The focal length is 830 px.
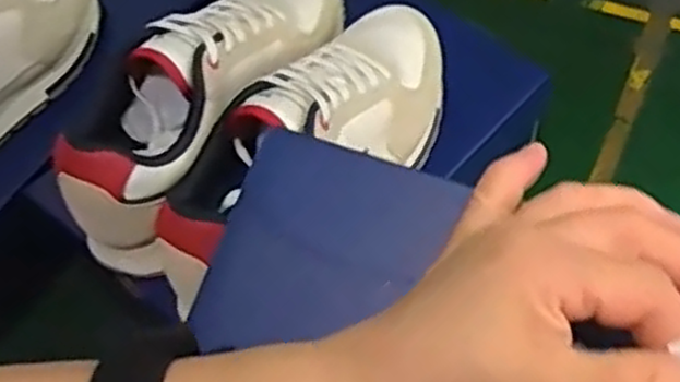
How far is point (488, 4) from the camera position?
87.9 centimetres

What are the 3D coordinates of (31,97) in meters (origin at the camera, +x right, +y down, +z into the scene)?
(-0.235, -0.071, 0.650)

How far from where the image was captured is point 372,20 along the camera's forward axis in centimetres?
62.3

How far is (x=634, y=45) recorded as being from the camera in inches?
32.67

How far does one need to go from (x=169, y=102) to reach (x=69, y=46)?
162mm

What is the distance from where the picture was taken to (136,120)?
0.580 m

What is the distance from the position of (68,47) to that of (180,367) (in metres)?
0.483

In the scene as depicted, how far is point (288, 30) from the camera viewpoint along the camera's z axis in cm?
60.1

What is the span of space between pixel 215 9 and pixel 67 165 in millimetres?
165

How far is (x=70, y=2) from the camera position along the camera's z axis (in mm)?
671

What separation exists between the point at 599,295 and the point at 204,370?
11.6cm

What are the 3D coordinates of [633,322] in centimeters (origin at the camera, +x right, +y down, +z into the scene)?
(8.4, 3.7, 23.0)

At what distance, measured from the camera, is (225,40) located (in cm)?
55.3

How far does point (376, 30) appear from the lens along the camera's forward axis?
614 millimetres

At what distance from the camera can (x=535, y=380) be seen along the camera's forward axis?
21.3cm

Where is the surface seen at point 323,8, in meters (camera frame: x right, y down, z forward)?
(-0.011, -0.137, 0.632)

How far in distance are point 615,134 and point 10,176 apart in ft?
1.713
